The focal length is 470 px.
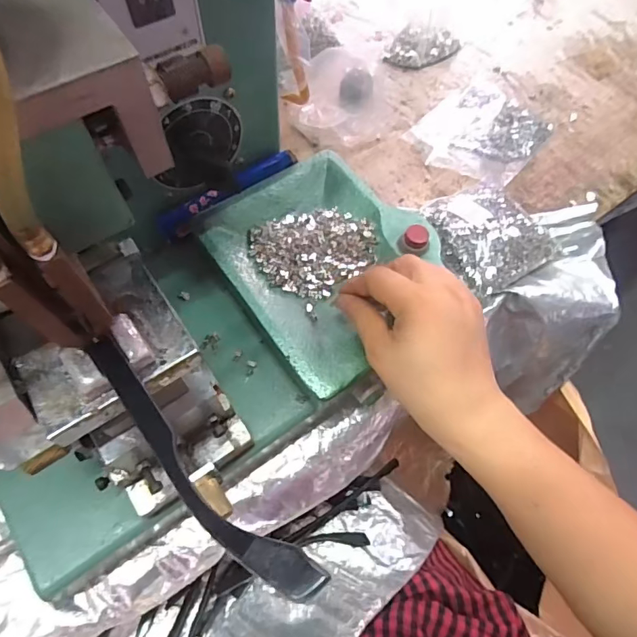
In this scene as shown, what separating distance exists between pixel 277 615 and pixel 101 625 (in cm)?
15.5

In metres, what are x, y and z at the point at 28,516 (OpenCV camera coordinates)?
(-0.199, 0.136, 0.319)

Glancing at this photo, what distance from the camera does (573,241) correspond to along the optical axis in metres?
0.49

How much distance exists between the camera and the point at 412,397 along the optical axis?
0.29m

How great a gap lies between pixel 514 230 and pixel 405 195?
0.12 m

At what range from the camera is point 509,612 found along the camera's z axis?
17.66 inches

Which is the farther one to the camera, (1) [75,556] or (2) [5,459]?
(1) [75,556]

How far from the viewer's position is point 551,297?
0.46 m

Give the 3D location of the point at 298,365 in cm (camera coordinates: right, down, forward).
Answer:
(-1.5, 3.4, 34.1)

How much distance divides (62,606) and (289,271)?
29.7cm

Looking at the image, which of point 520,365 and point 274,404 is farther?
point 520,365

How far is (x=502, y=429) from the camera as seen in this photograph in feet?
0.95

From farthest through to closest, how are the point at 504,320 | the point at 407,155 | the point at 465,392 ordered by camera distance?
the point at 407,155
the point at 504,320
the point at 465,392

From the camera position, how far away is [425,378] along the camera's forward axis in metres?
0.28

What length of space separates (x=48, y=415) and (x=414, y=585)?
0.37 m

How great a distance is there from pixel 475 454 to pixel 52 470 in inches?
11.36

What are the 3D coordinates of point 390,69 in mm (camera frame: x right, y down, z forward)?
(96, -331, 617)

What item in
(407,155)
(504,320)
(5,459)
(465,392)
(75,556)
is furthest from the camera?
(407,155)

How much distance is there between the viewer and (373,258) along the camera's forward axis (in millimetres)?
395

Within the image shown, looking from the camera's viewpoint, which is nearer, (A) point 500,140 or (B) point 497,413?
(B) point 497,413

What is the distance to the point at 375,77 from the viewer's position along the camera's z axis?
1.971 feet

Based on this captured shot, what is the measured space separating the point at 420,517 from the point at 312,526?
130 mm

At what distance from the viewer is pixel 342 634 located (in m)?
0.39
